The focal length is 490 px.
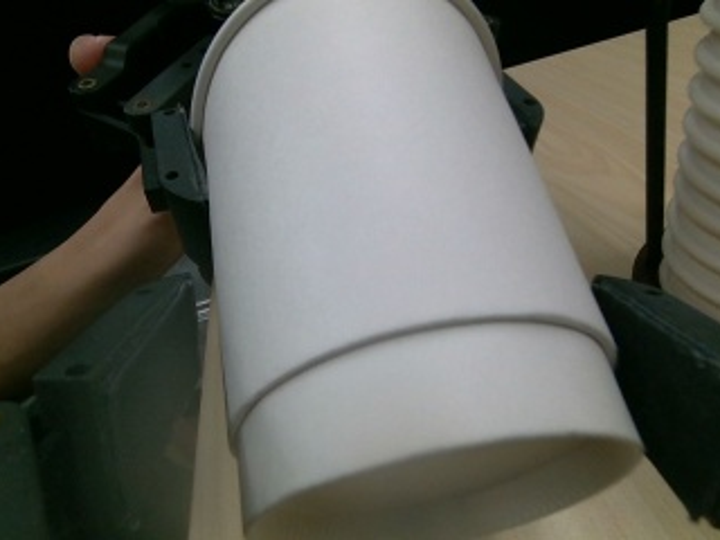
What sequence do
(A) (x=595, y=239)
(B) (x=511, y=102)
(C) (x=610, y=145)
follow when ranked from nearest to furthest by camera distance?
(B) (x=511, y=102) → (A) (x=595, y=239) → (C) (x=610, y=145)

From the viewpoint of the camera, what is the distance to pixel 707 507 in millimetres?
76

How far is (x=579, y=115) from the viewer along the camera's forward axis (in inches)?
14.83

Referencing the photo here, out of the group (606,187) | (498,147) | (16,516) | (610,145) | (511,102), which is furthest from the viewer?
(610,145)

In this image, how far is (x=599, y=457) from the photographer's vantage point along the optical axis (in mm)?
67

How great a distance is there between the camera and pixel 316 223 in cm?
6.5

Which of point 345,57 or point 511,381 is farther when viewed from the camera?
point 345,57

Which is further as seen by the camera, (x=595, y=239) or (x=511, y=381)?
(x=595, y=239)

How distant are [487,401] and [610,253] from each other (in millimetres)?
226

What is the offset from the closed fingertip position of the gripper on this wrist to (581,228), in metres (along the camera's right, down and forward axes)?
(0.114, -0.029, 0.155)

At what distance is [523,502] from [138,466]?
5.8 centimetres

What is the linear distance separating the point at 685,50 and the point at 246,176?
19.19 inches

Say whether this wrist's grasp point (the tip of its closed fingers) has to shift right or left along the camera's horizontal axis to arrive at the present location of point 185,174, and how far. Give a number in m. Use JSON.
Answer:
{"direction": "left", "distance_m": 0.040}

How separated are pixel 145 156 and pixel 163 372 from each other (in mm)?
57

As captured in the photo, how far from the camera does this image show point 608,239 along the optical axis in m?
0.256

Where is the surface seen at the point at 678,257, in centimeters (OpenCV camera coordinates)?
(12.0, -0.5, 18.8)

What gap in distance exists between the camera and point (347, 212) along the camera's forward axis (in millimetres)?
64

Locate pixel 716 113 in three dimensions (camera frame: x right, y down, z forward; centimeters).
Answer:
(10.7, -4.7, 15.0)

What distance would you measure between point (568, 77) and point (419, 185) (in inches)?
17.59

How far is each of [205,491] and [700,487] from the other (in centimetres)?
16.8

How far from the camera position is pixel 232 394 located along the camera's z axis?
64 mm

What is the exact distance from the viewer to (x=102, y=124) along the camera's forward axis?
0.129 meters

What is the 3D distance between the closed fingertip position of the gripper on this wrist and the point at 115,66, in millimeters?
105

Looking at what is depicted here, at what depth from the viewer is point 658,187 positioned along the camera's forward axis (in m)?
0.197

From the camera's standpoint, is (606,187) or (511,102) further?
(606,187)

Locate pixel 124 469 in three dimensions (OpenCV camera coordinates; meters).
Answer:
(-0.033, 0.028, 0.068)

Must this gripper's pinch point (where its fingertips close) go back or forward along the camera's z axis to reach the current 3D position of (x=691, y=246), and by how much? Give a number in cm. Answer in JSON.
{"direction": "forward", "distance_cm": 6.4}
